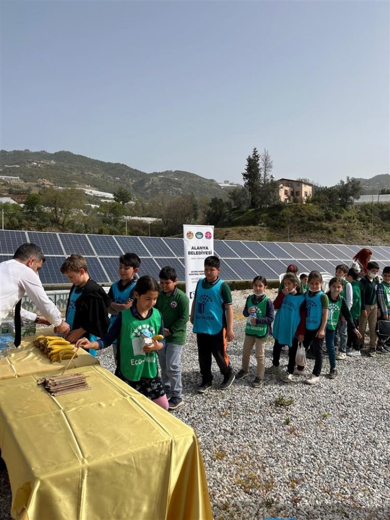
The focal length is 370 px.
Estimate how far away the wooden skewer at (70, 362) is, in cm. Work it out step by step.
Opposite edges: (76, 348), (63, 374)
Actual size ≈ 28.5 cm
Apparent size = √((76 − 63)² + (374 − 348)²) = 29 px
Depth = focal length × actual size / apparent size = 370 × 28.5 / 29 = 363.6 cm
